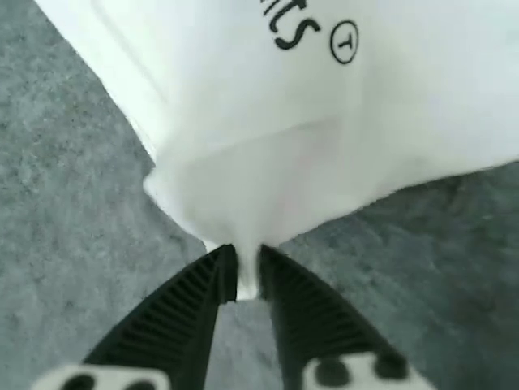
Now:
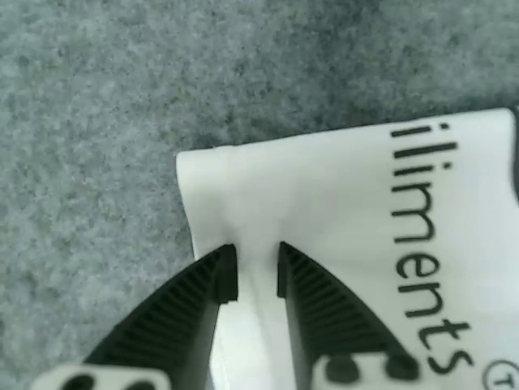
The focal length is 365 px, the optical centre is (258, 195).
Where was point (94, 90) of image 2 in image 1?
out of view
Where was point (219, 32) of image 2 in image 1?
out of view
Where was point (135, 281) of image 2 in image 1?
[56, 86]
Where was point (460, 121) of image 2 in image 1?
out of view
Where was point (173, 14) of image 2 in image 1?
out of view
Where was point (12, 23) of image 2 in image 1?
out of view
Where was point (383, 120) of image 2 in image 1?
out of view
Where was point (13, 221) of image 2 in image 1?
out of view
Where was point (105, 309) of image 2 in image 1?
[46, 121]
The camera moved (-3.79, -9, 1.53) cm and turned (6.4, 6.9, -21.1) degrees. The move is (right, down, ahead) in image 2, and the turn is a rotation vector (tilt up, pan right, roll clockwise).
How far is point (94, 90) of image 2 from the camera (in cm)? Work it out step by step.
Match in image 1: out of view, so can't triangulate
Estimated depth: about 12.6 cm
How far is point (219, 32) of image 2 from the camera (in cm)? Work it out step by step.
Match in image 1: out of view, so can't triangulate
Estimated depth: about 12.2 cm
